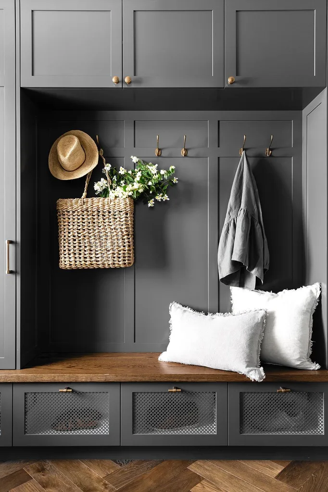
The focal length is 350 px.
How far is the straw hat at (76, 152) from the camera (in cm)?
213.5
